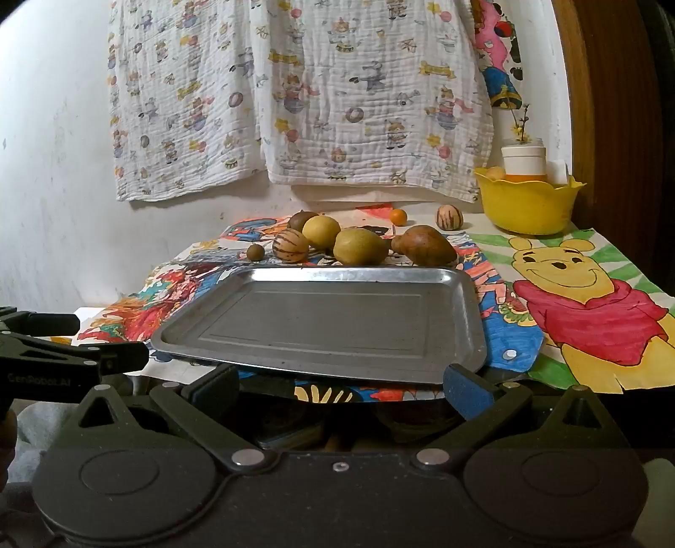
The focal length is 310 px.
How far does the camera sit from point (589, 398), in millimeters? 67
How far does the camera sit from point (407, 489), in millimeters? 47
How far does the camera sit from point (483, 264), in millimeters? 361
How far does the camera sit from point (286, 496), in millimeters? 45
How far does the camera sit from point (306, 76), in millimeters? 532
How far does the camera sit from point (502, 376), in millimeters? 184
